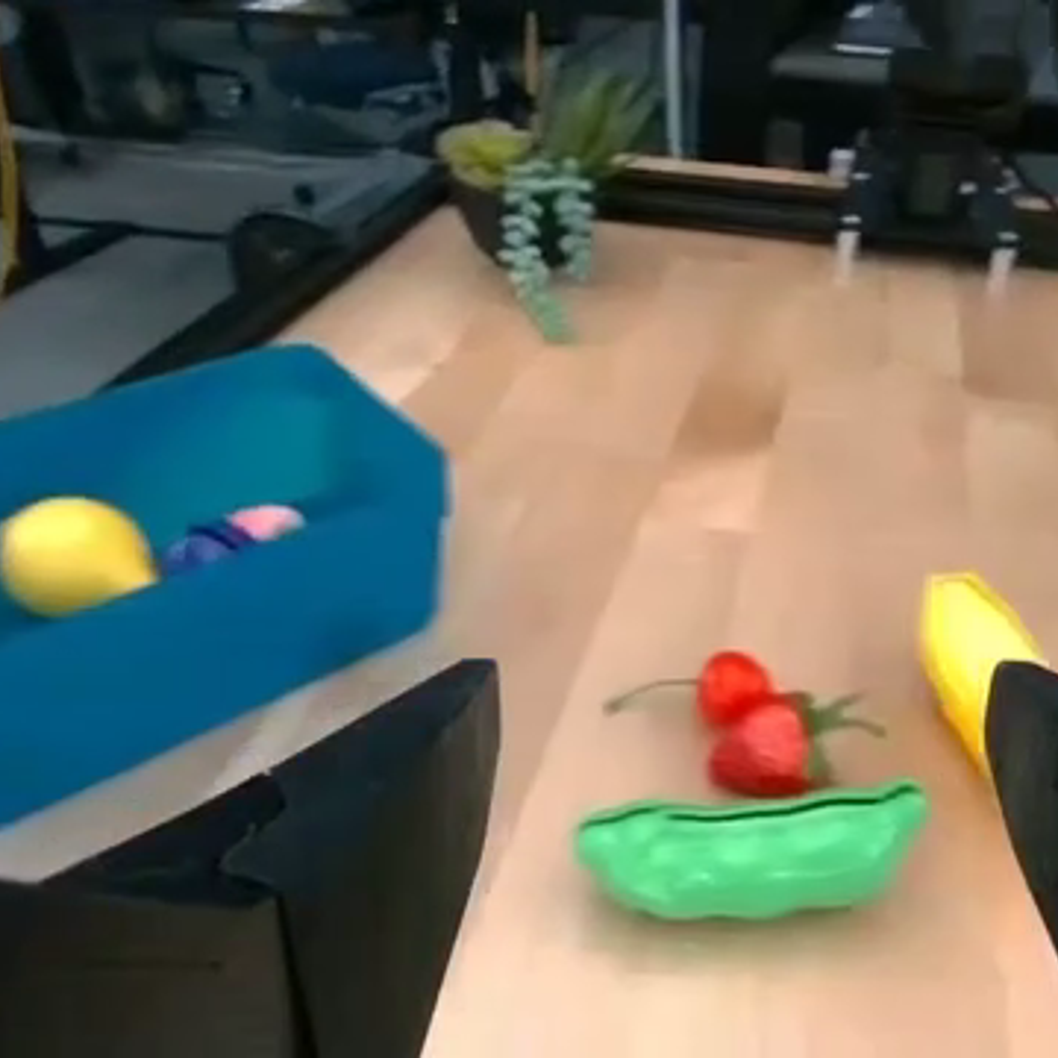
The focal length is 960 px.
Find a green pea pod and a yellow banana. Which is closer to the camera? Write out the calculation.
Green pea pod: at (771, 856), depth: about 24.3 cm
Yellow banana: at (974, 633), depth: about 30.4 cm
Compare the depths: 24.3 < 30.4
Closer: green pea pod
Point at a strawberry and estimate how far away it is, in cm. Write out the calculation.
Position in the image: (762, 759)
Endpoints: (729, 788), (855, 697)
Apparent size = sqrt((855 - 729)^2 + (788 - 697)^2) = 155 px
Real size: about 4.6 cm
Distance = focal length * real size / apparent size = 960 * 4.6 / 155 = 28.5 cm
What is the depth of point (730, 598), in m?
0.365
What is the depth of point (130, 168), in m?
3.382
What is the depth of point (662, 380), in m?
0.507
